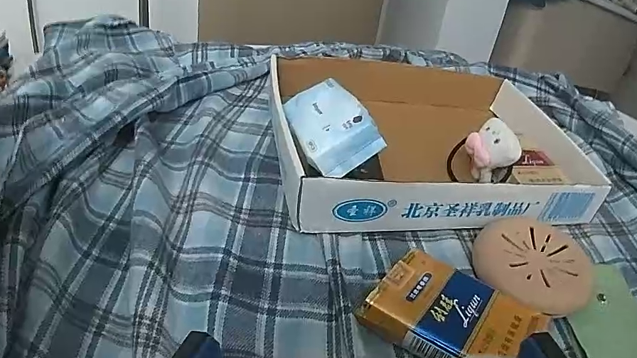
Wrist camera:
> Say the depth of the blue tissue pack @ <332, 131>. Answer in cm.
24.8cm
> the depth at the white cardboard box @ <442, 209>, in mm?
265mm
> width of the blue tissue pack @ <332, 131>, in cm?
4.6cm
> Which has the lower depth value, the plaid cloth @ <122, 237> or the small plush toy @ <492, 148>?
The plaid cloth
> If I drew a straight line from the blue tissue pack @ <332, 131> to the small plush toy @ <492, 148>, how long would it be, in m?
0.124m
